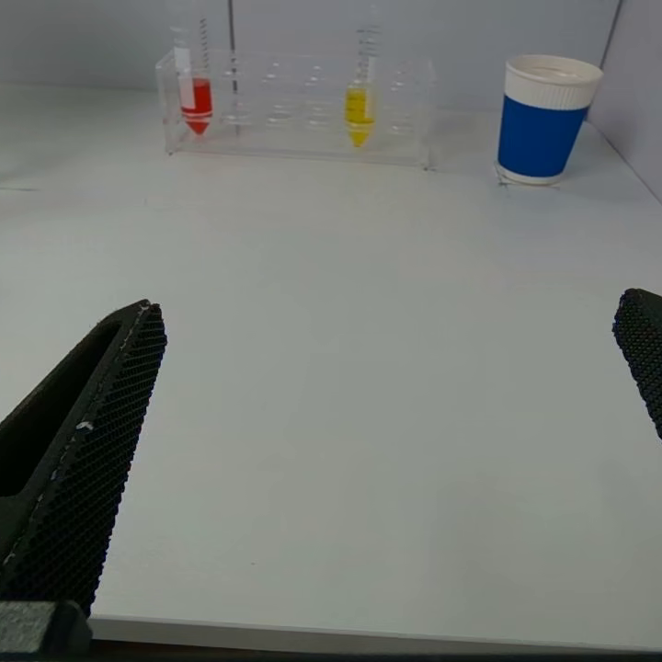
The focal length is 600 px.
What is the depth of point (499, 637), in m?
0.21
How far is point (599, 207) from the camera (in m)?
0.48
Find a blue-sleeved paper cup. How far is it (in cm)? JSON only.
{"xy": [549, 88], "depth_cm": 45.9}
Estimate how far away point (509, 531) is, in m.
0.24
